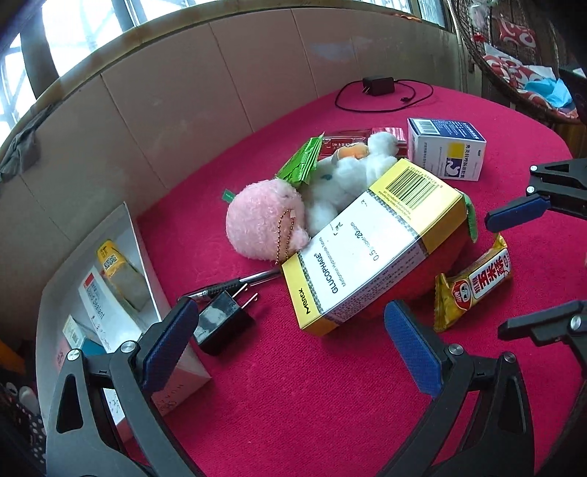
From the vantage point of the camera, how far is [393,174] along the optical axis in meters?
0.130

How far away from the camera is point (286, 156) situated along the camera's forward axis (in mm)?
301

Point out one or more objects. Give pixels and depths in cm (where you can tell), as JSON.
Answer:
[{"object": "cardboard wall", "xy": [220, 92], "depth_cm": 32.0}, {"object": "green packet", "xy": [299, 161], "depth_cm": 16.9}, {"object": "white tray", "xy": [147, 264]}, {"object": "pink plush", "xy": [264, 220], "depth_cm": 15.3}, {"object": "blue-and-white box", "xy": [446, 147], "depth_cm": 16.8}, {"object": "black plug", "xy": [224, 323], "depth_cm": 14.0}]

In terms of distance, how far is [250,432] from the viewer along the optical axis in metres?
0.103

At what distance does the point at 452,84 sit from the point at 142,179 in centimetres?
209.6

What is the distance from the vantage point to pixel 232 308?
14.5cm

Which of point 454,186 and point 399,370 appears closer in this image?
point 399,370

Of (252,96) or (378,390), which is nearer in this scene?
(378,390)

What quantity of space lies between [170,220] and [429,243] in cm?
29.7

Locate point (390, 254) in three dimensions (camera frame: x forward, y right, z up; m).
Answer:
(0.105, 0.050, -0.007)

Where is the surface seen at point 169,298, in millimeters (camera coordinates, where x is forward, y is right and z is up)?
(191, -117, -57)

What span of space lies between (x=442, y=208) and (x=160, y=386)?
0.148 meters

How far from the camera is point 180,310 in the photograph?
9.4cm

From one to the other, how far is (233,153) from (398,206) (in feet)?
1.049

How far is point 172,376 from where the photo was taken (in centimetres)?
10.2

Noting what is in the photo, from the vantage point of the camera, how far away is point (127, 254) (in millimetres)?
254

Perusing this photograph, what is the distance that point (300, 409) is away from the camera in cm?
10.9

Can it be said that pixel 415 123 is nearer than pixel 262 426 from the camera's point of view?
No
